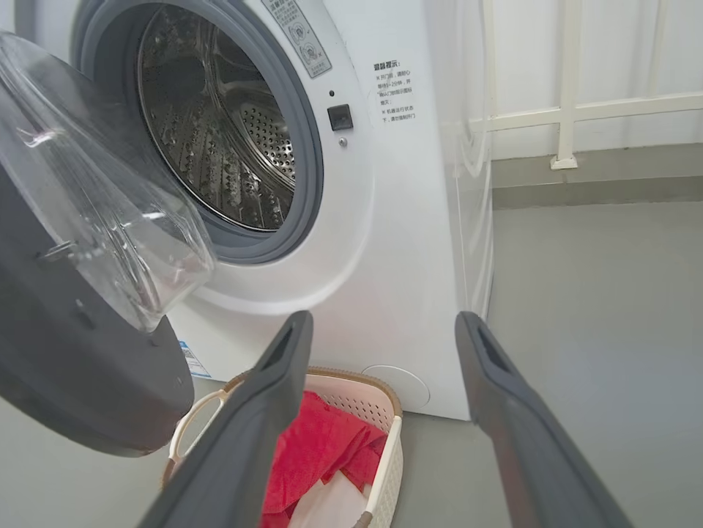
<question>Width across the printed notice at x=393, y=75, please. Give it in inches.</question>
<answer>1.1 in</answer>
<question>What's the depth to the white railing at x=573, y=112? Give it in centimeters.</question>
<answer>91.6 cm</answer>
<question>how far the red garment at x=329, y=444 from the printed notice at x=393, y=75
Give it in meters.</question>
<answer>0.390 m</answer>
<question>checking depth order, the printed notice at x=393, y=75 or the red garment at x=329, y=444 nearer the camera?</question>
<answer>the printed notice</answer>
